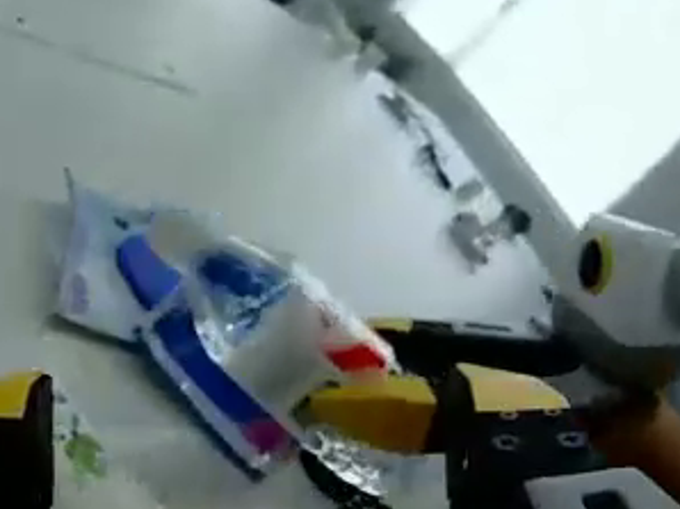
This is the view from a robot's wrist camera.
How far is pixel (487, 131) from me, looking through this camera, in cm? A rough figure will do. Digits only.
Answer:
246
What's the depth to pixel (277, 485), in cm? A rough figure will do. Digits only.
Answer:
30
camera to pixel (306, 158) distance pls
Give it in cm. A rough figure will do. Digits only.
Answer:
66
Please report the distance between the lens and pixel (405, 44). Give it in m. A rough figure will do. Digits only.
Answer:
2.69
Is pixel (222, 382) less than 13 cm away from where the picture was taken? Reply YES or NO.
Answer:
NO
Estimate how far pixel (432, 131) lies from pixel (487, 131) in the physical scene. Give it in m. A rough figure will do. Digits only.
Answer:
0.90
